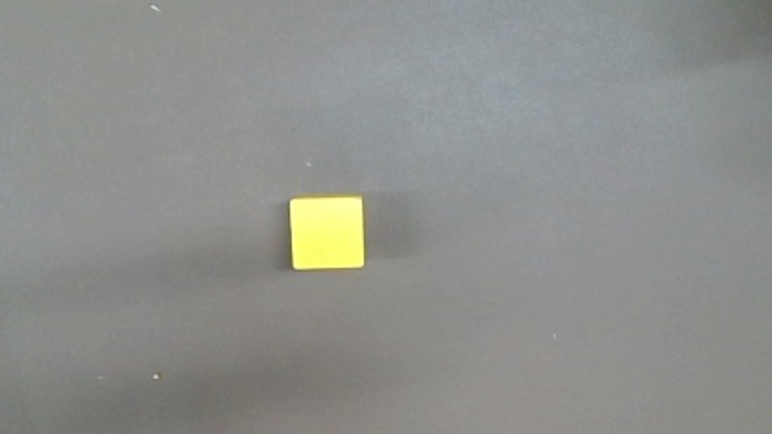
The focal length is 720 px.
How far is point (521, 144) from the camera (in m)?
0.530
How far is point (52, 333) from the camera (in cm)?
56.1
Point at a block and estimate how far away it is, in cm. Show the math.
Location: (324, 222)
Opposite edges: (326, 196), (329, 267)
Apparent span = √((329 − 326)² + (267 − 196)²) = 71 px
Real span ≈ 4.9 cm
Distance = focal length × real span ÷ apparent span = 720 × 4.9 ÷ 71 = 49.7 cm
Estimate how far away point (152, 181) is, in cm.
53.7
